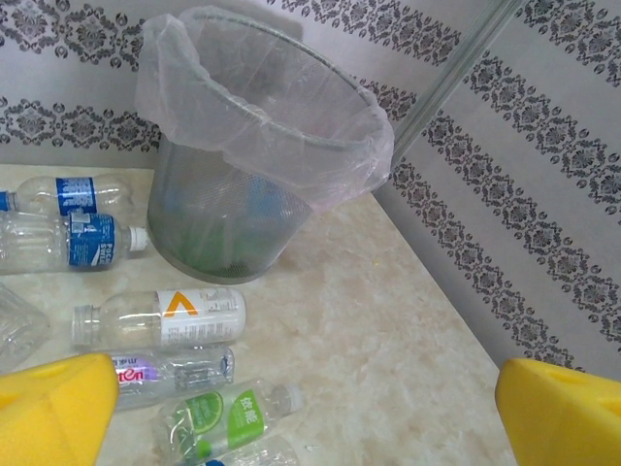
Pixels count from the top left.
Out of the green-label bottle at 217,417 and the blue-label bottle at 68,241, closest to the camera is the green-label bottle.
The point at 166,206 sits 48.6 cm from the camera.
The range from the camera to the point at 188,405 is 37.4 cm.
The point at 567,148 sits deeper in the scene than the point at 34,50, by 20.0 cm.
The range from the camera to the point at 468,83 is 76.0 cm.
